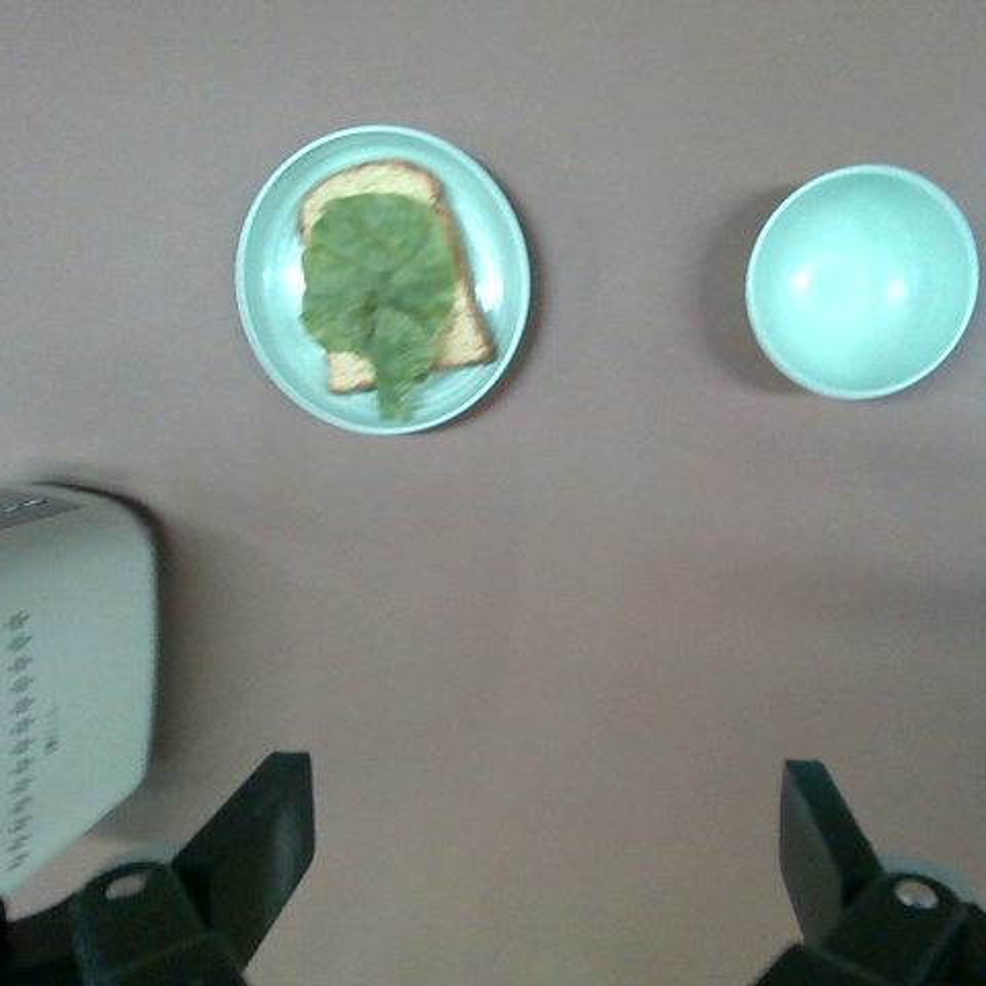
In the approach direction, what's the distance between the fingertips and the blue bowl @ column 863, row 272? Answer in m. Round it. roughly 0.37 meters
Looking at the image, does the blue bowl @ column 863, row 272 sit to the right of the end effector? yes
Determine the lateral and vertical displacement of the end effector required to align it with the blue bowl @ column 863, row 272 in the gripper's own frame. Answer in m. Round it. 0.18 meters right; 0.18 meters up
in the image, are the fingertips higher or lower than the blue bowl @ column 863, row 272 lower
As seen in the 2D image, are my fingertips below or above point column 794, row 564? below
